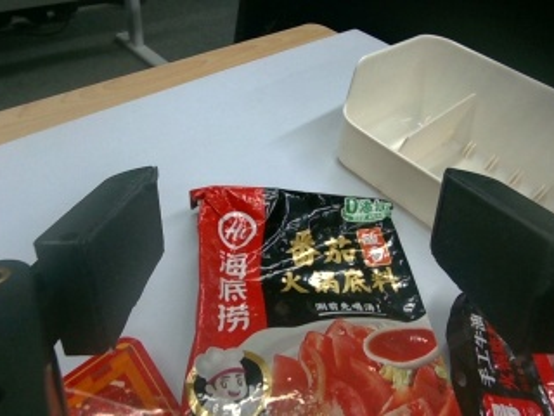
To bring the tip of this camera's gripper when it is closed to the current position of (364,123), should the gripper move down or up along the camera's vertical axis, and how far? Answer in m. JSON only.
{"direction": "up", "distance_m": 0.076}

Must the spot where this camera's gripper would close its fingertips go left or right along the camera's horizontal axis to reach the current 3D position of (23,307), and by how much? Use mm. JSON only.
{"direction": "left", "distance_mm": 44}

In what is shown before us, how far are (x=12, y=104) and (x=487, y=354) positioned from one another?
64.98 inches

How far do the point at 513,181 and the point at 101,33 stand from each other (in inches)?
79.07

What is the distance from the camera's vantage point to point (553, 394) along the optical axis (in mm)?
215

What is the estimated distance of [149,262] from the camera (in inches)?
3.57

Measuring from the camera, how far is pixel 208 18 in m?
2.126

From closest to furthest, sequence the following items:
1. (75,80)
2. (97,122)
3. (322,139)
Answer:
1. (97,122)
2. (322,139)
3. (75,80)

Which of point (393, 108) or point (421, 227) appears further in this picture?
point (393, 108)

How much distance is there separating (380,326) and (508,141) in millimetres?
249

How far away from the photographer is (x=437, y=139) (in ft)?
1.180

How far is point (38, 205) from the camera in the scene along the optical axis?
267mm

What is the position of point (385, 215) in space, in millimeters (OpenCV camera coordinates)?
(79, 6, 276)

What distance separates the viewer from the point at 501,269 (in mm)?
79

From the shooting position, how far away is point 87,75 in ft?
5.146

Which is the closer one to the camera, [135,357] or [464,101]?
[135,357]

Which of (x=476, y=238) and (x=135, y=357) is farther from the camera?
(x=135, y=357)

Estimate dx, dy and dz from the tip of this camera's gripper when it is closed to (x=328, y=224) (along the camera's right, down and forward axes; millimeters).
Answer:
(32, 16, 157)

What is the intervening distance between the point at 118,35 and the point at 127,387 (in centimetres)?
196.2

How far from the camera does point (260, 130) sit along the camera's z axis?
0.368m

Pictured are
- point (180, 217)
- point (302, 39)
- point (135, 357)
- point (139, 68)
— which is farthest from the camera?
point (139, 68)

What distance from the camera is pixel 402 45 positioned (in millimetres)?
342

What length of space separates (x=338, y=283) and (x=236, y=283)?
0.065 meters

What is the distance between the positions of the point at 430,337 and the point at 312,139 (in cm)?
21.9

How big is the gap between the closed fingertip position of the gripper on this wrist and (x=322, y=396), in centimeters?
11.3

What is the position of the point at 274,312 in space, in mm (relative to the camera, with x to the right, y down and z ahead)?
(-2, 59, 211)

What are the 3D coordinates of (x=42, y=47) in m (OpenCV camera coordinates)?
(-1.051, -0.717, 1.663)
